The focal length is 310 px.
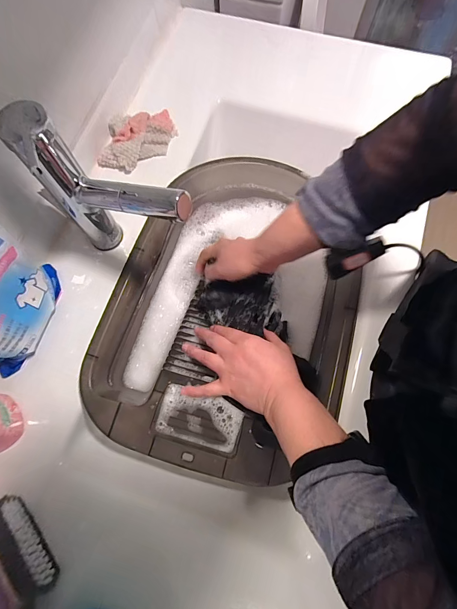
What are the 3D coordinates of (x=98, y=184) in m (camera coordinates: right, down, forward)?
(-0.142, -0.130, 0.348)

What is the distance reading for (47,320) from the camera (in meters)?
0.41

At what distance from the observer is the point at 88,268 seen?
0.45 metres

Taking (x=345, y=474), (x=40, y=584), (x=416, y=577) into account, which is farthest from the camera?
(x=40, y=584)

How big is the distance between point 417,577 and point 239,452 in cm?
21.0

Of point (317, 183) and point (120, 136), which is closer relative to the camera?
point (317, 183)

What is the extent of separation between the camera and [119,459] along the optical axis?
1.315 ft

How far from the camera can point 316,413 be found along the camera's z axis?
32.4 cm

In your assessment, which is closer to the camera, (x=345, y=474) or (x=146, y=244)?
(x=345, y=474)

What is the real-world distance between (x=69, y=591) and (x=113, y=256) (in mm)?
406

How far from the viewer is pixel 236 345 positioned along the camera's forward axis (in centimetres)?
39.3

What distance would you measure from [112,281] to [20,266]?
4.42 inches

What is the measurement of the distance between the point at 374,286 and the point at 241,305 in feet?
0.62

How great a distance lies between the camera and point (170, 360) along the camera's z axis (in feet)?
1.41

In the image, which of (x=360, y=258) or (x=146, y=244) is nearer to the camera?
(x=360, y=258)

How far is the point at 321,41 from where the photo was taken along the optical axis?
23.65 inches

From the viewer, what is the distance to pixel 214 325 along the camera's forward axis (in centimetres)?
45.5

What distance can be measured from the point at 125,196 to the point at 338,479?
1.105 ft

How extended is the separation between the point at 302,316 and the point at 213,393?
0.20 metres

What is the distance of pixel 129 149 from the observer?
0.49 m

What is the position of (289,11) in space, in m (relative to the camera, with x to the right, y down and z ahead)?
(0.141, -0.674, 0.755)

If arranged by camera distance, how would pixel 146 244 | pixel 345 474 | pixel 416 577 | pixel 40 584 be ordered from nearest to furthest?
pixel 416 577 < pixel 345 474 < pixel 40 584 < pixel 146 244

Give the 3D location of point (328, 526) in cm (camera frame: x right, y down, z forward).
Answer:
(8.0, 17.8, 24.6)
